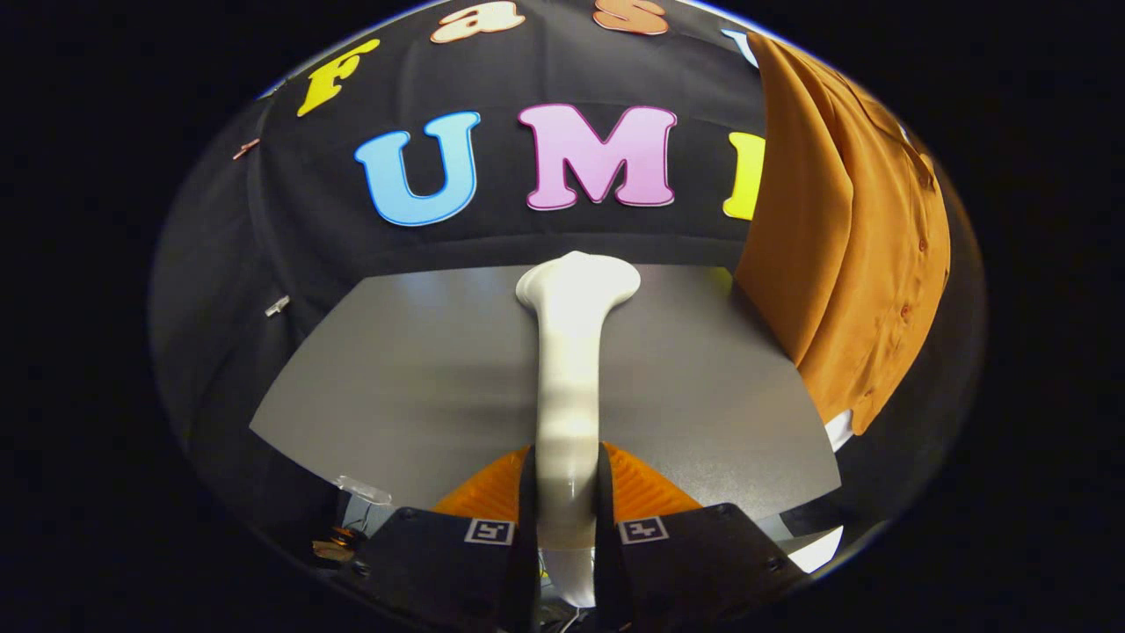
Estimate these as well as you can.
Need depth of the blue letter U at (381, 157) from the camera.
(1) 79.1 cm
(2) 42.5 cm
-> (2) 42.5 cm
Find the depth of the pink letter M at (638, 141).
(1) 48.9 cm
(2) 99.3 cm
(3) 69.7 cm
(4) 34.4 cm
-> (1) 48.9 cm
